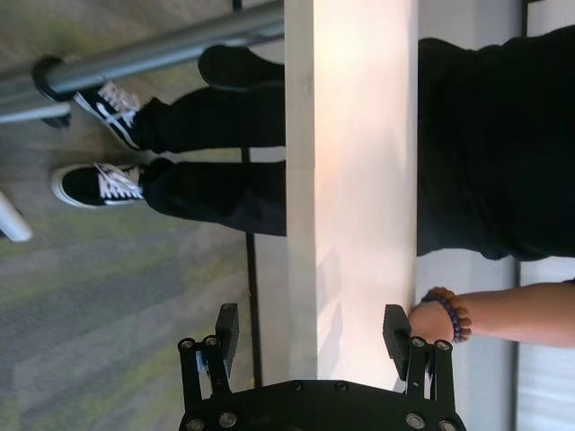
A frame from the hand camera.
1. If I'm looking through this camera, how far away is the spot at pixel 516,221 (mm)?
Approximately 517 mm.
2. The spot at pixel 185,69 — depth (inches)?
Approximately 46.8 in.
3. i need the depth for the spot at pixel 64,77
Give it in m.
Approximately 0.368 m.
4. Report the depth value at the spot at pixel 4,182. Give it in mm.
Approximately 720 mm.
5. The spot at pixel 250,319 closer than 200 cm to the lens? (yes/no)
Yes.
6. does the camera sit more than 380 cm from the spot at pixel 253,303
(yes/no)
No.
